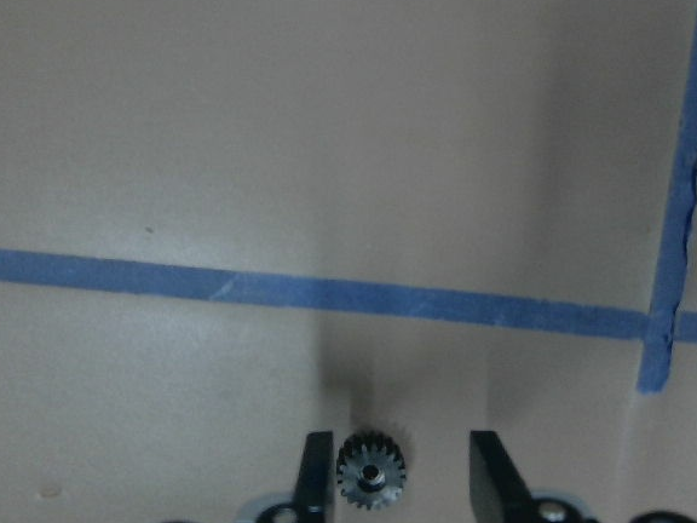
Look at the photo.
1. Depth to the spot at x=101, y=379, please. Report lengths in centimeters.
The camera is 18 centimeters from the spot at x=101, y=379.
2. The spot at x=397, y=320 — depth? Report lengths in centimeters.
Looks like 18 centimeters.
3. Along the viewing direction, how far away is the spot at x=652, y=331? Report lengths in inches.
I'd estimate 7 inches.
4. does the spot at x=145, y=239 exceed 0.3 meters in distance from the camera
Nope.
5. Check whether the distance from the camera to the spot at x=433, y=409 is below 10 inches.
Yep.
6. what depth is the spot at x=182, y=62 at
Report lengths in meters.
I'd say 0.17 meters.
